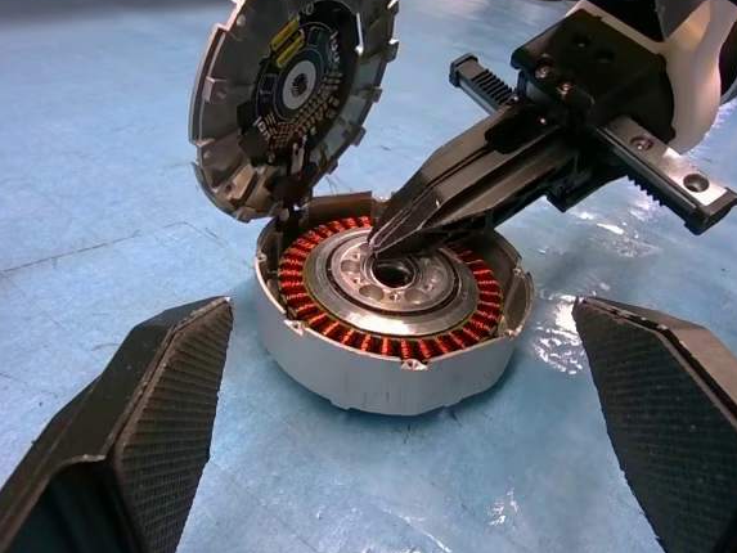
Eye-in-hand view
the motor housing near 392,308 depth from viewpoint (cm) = 16.1
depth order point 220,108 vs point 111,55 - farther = point 111,55
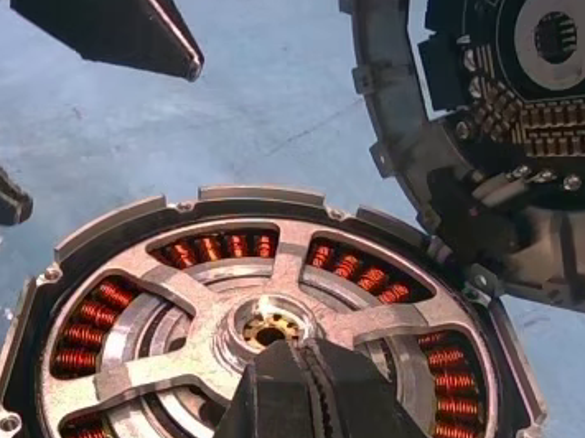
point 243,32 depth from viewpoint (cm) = 29.5
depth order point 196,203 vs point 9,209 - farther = point 196,203
